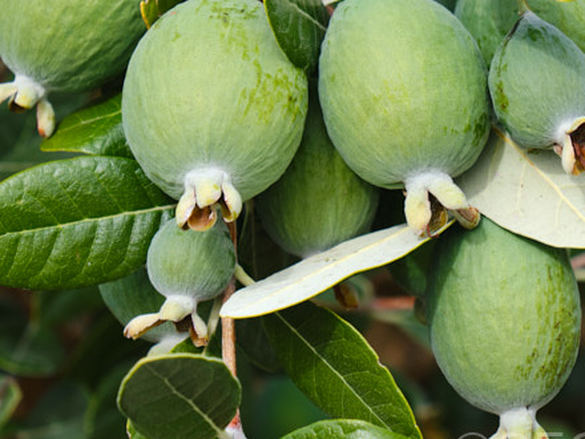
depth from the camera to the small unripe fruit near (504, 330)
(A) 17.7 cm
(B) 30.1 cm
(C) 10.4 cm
B
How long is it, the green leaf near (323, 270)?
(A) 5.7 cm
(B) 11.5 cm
A
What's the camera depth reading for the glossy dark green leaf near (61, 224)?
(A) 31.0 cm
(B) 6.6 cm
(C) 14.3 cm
A
